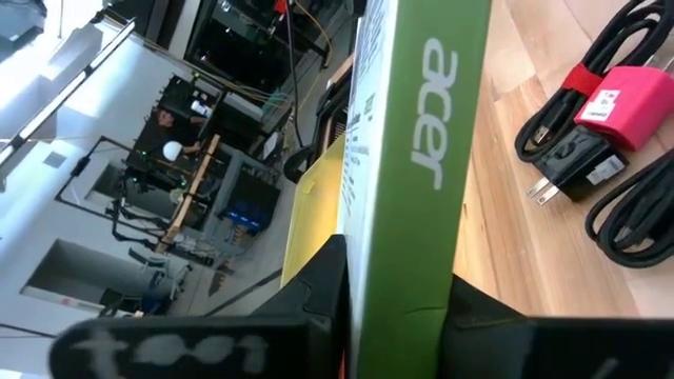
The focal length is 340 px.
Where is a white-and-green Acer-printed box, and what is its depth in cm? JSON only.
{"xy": [422, 36], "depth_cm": 5.3}
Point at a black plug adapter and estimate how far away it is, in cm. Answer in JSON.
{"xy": [583, 161], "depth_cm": 20.6}
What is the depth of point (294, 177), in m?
0.733
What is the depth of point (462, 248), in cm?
29.2
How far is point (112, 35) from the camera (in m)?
3.997
